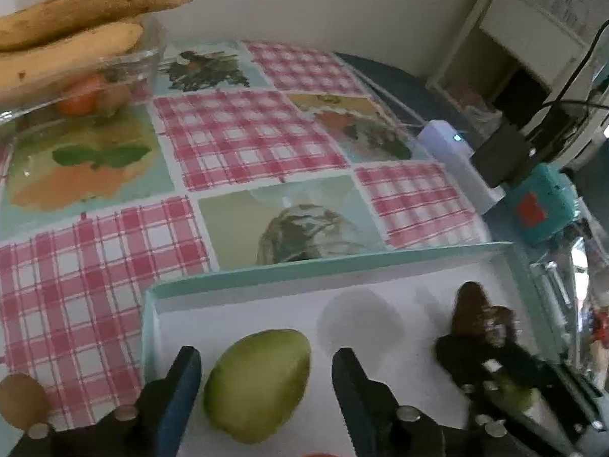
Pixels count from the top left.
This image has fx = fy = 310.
Q1. From where the camera stands, is the green fruit at (258, 385) or the white tray at (238, 279) closer?
A1. green fruit

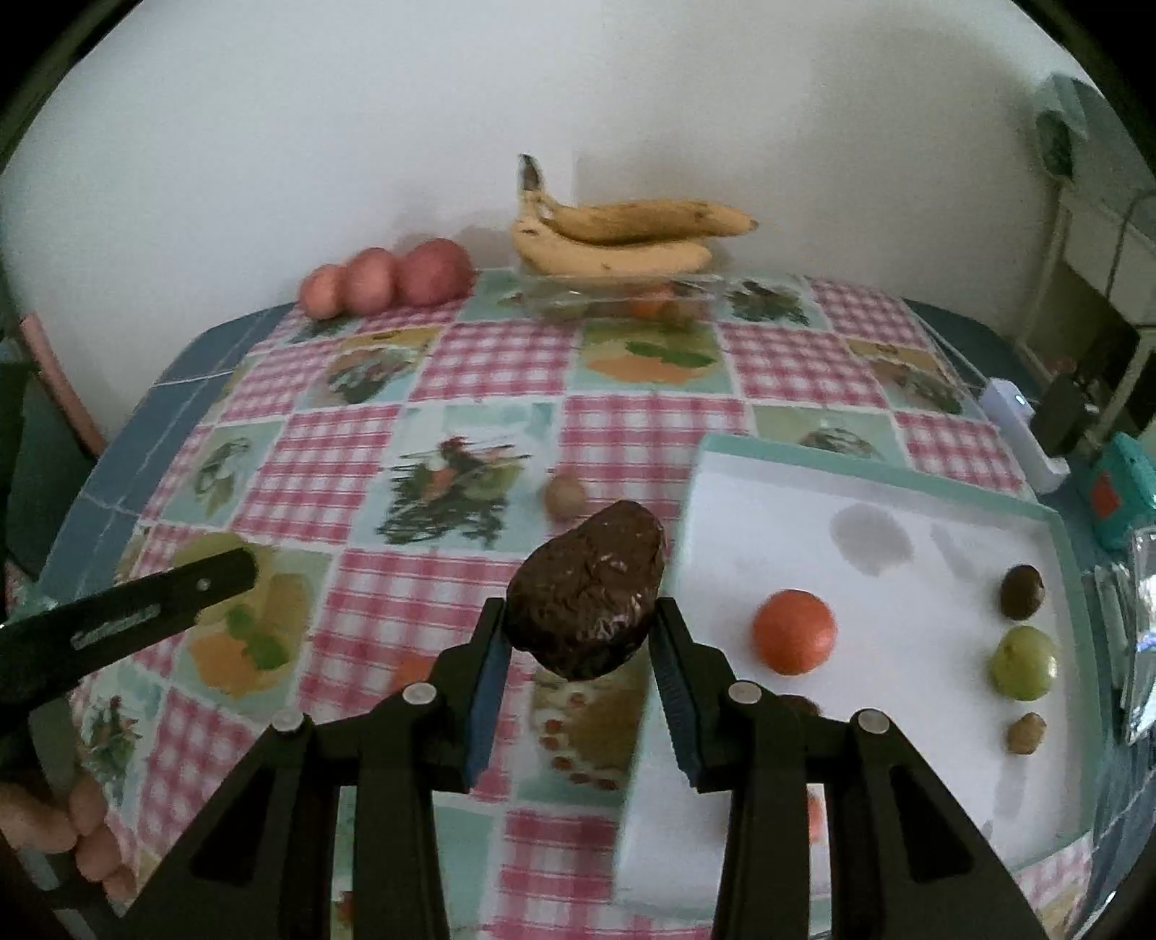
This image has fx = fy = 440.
Q2. From where the camera stands, is the white tray at (902, 506) or the dark brown avocado at (589, 596) closer?
A2. dark brown avocado

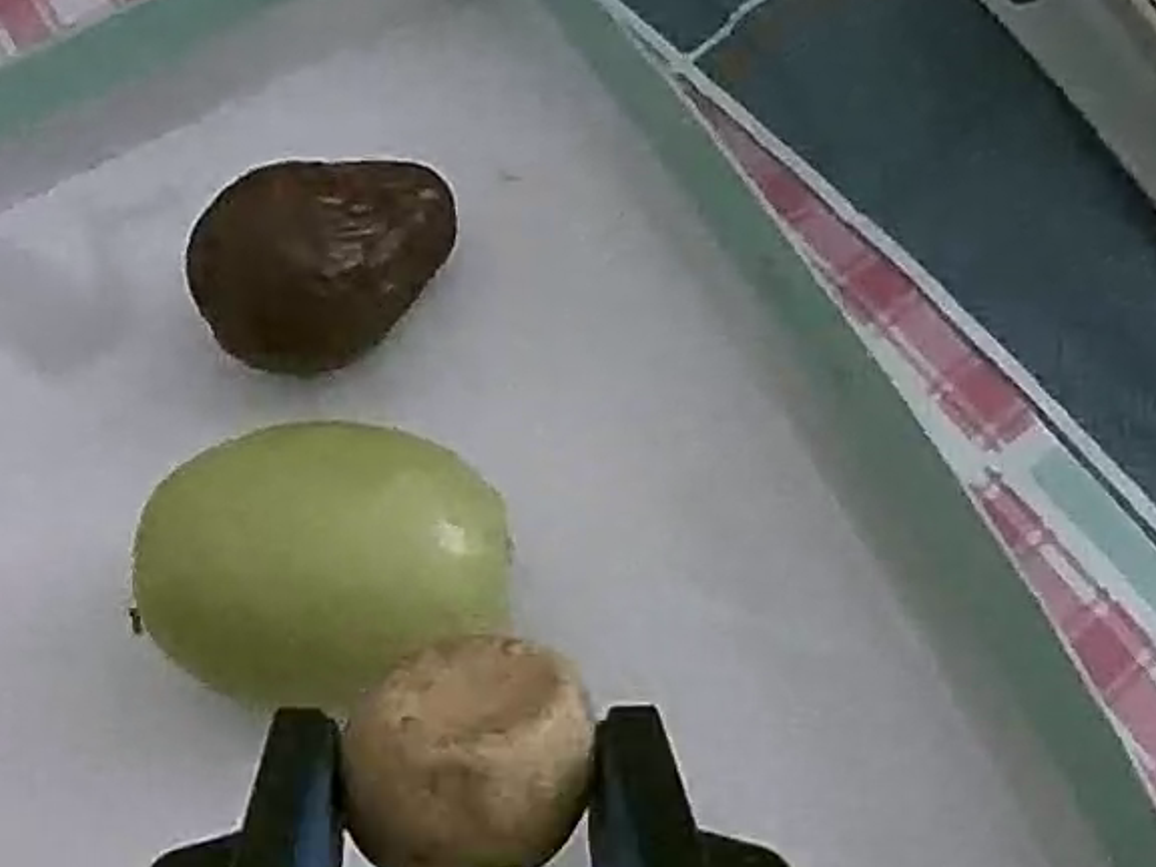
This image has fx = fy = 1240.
Q3. From where the camera stands, is the small tan round fruit at (472, 755) or the green fruit at (326, 581) closer?
A3. small tan round fruit

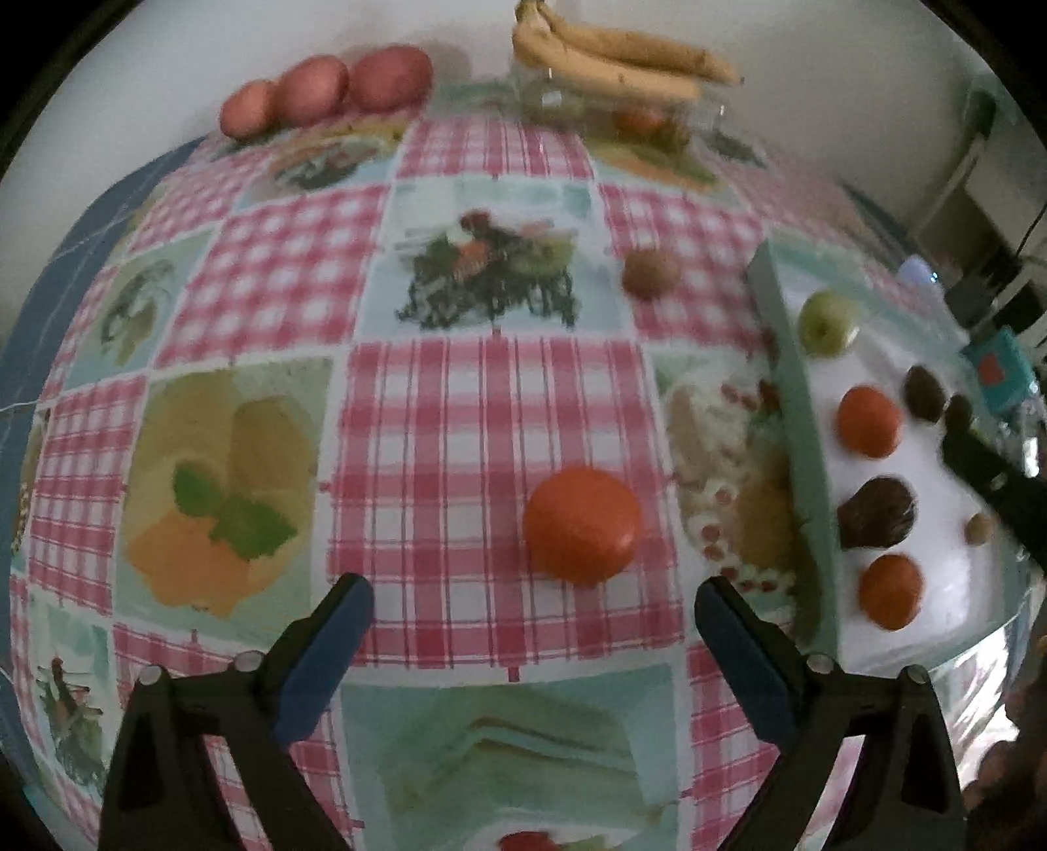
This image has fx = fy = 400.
Q4. From where the camera stands, is the loose orange at (583, 534) or the small brown fruit at (650, 273) closer?
A4. loose orange

